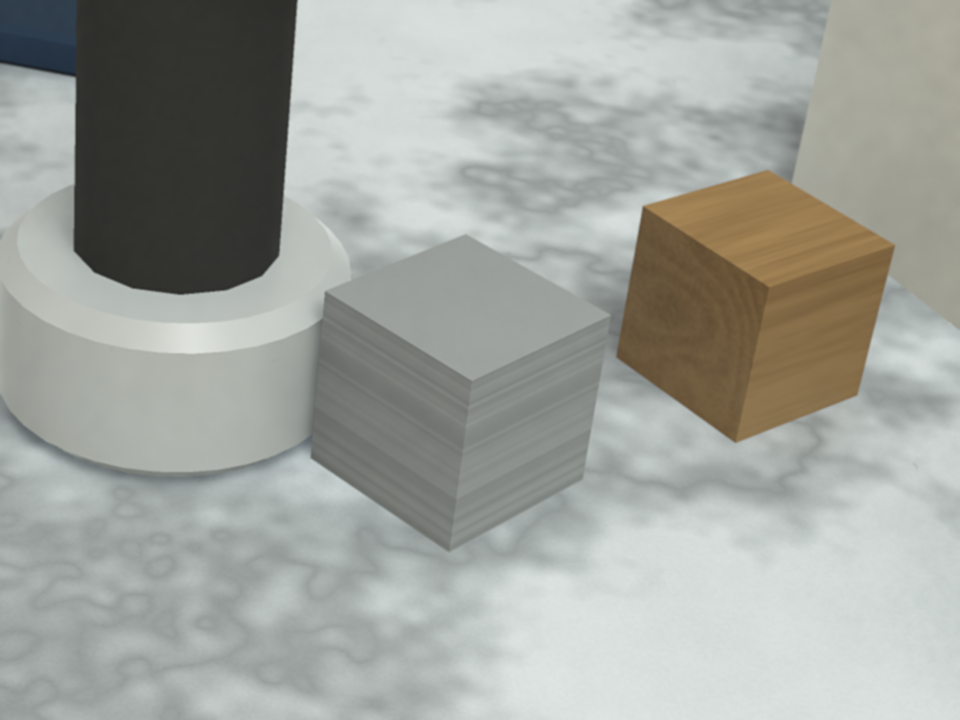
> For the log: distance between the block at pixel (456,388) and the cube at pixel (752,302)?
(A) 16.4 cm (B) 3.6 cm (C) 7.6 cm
C
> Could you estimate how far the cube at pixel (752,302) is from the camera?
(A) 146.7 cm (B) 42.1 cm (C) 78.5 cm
B
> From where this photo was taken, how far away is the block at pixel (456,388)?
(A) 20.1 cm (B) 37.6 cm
B
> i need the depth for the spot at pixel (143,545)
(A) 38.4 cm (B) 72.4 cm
A
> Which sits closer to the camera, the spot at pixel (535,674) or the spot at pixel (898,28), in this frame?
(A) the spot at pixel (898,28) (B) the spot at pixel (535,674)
B
